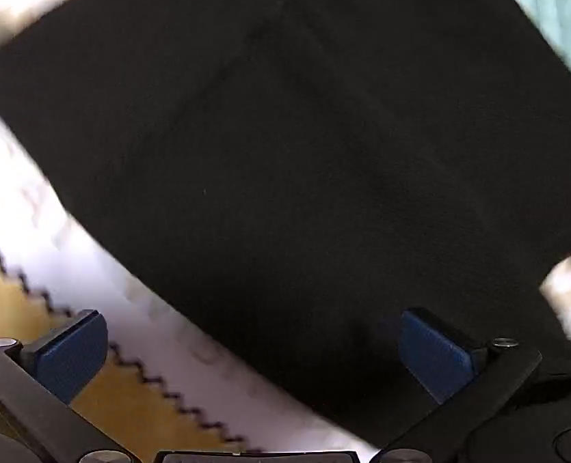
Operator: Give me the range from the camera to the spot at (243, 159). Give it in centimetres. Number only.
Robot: 20.0
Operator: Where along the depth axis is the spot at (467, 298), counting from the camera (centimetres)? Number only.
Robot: 23.8
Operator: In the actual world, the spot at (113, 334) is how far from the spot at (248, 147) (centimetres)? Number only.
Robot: 9.0
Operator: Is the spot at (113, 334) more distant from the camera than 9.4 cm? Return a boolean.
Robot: True
